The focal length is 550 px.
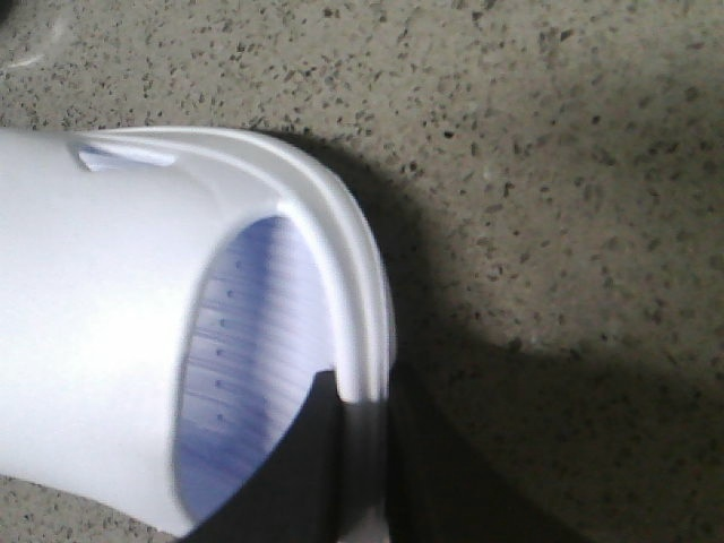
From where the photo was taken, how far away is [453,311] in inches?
5.44

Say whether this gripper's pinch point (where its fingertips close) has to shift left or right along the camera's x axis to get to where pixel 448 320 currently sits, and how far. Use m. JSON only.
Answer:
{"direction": "right", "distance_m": 0.020}

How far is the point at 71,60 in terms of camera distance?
21.2 centimetres

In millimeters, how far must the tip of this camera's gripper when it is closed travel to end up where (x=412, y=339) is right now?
30

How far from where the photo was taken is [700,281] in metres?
0.115

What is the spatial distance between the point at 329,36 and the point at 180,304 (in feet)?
0.286

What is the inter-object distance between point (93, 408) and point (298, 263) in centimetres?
5.8

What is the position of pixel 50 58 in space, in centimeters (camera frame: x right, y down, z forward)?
(-12.3, -7.9, 21.8)

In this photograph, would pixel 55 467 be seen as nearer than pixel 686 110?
No

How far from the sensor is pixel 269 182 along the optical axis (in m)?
0.129

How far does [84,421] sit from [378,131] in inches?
4.03

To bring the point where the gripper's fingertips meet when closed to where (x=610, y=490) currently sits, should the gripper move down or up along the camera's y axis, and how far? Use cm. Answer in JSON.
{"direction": "down", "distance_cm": 1.8}

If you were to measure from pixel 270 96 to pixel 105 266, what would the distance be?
70 millimetres

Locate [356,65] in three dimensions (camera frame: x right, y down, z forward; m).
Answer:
(-0.003, -0.054, 0.155)

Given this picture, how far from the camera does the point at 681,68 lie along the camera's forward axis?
11.9 cm

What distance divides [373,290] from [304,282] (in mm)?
29

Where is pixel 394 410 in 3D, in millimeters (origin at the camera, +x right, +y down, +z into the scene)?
(5, 25, 94)

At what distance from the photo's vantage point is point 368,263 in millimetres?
113

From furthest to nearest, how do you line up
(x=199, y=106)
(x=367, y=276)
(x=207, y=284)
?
(x=199, y=106)
(x=207, y=284)
(x=367, y=276)

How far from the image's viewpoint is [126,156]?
156 mm

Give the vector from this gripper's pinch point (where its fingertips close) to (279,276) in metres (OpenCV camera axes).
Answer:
(-0.022, -0.028, 0.020)

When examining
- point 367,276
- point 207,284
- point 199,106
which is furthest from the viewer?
point 199,106

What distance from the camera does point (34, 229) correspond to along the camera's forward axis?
0.473 feet

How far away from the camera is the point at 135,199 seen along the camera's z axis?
0.141m

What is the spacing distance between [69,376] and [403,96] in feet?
0.355

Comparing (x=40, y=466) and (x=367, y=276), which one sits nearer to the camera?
(x=367, y=276)

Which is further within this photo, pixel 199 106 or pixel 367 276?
pixel 199 106
